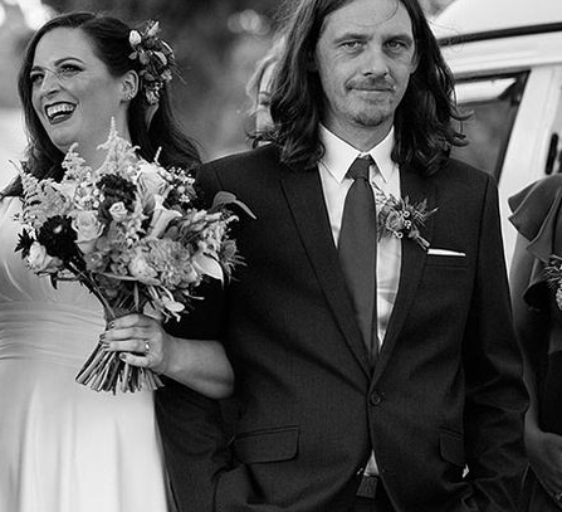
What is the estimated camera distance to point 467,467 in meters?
4.19

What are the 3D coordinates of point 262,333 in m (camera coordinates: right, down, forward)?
(-0.05, 0.21, 3.76)

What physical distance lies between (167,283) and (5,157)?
65.5 feet

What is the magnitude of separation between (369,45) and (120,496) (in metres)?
1.53

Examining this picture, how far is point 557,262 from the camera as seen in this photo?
14.4 feet

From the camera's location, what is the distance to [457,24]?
5.71 metres

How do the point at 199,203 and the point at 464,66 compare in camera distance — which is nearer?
the point at 199,203

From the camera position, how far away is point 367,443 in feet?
11.9

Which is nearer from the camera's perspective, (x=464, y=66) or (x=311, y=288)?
(x=311, y=288)

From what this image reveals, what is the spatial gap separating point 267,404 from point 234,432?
0.17m

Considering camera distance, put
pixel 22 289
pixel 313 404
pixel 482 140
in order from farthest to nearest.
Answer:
pixel 482 140
pixel 22 289
pixel 313 404

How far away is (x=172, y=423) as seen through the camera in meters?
3.97

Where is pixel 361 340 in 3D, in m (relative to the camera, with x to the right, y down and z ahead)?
(0.21, 0.22, 3.64)

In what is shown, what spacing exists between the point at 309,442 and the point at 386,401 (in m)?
0.23

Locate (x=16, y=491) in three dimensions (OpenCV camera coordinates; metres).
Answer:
(-0.82, 0.73, 4.26)

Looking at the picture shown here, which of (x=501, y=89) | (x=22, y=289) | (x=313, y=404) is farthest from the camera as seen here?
(x=501, y=89)

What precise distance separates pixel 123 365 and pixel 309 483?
0.60m

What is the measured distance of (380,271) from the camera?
3765mm

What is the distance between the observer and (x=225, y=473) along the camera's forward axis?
3.75 m

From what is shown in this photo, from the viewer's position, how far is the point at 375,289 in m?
3.73

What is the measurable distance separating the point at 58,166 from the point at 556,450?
1870 millimetres

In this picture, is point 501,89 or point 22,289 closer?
point 22,289

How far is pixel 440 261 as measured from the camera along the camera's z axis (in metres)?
3.77
